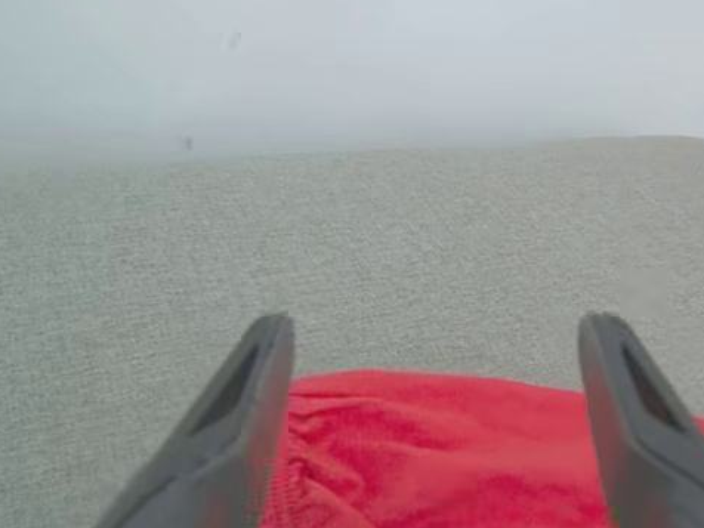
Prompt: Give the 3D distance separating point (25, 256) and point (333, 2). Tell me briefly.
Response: I'd say 29.3 centimetres.

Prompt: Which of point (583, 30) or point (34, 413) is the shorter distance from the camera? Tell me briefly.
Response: Point (34, 413), it seems.

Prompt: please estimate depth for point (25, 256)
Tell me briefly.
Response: I'd say 32.2 centimetres.

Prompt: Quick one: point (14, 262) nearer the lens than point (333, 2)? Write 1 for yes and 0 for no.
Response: 1

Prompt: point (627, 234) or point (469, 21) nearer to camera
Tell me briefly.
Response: point (627, 234)

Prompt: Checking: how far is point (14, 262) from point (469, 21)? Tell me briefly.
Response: roughly 39.4 centimetres

